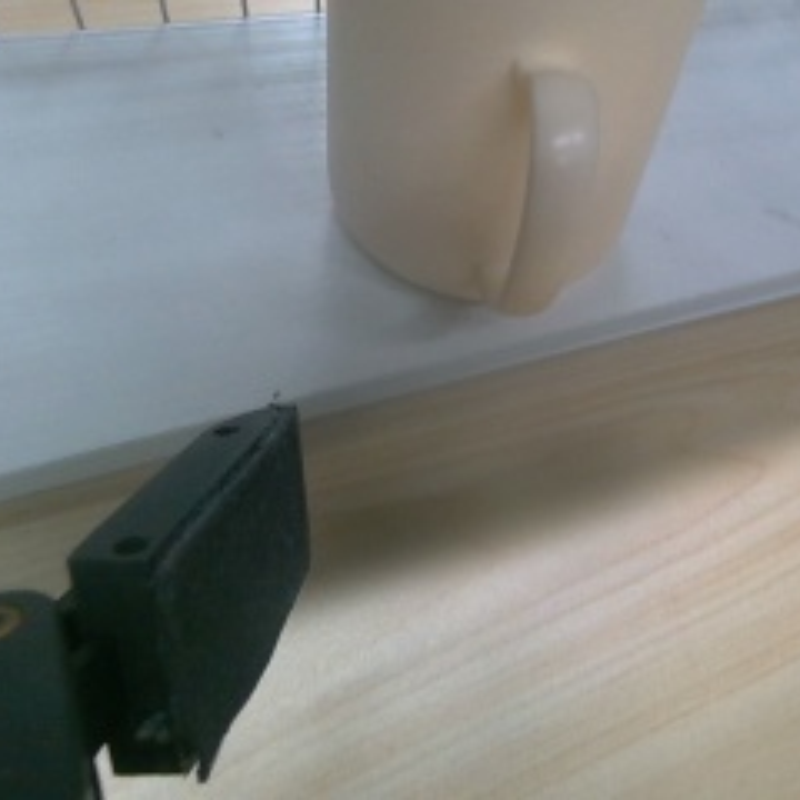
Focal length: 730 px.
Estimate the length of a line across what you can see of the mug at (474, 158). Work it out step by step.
True span ≈ 7.9 cm
Edges: (328, 158), (648, 158)
Apparent span = 648 - 328 = 320 px
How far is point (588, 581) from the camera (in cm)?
17.6
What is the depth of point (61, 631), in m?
0.062
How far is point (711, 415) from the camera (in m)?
0.209
